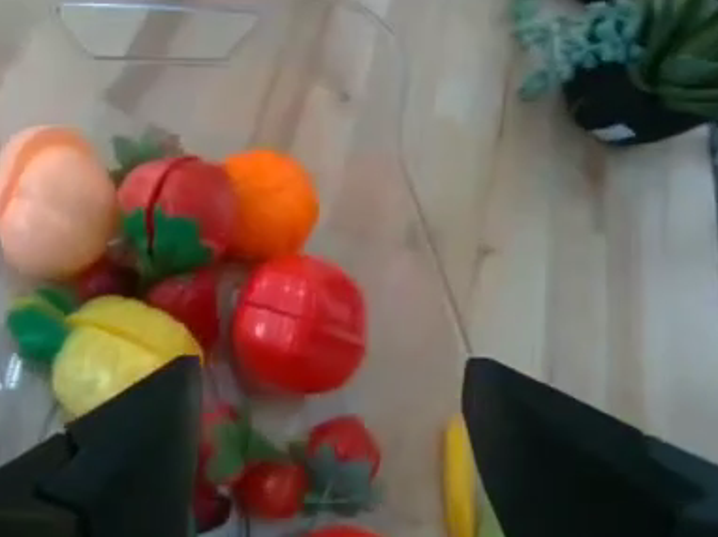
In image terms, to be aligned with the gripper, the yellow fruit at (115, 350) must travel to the right.
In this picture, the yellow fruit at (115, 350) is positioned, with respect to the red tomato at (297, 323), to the left.
